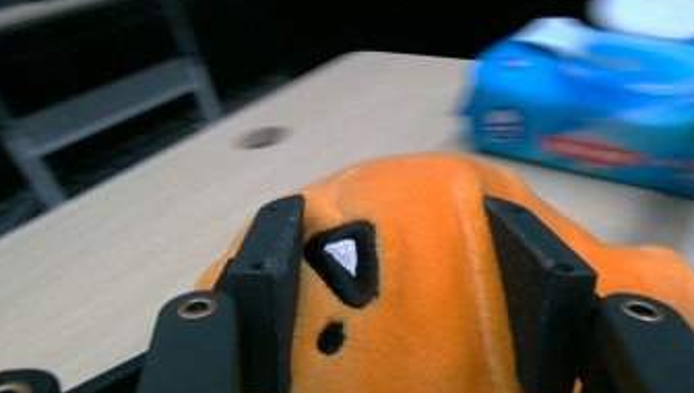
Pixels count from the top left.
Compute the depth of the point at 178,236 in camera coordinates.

Approximately 34 centimeters.

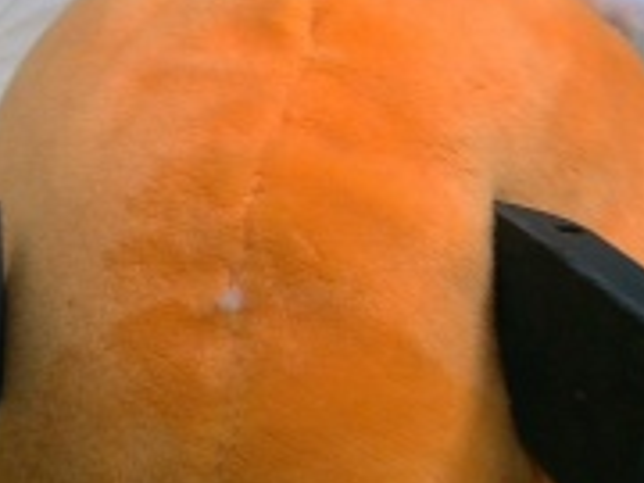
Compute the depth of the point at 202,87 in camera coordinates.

Approximately 9 centimeters.

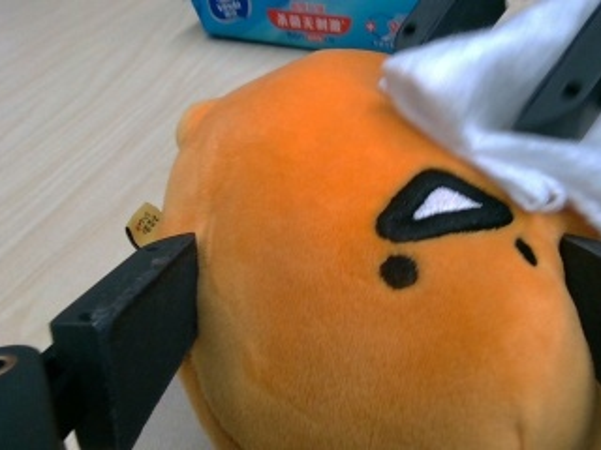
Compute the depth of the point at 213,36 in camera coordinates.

Approximately 33 centimeters.

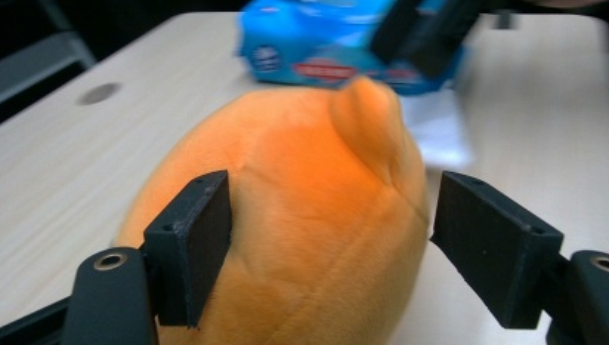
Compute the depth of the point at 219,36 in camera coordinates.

Approximately 46 centimeters.

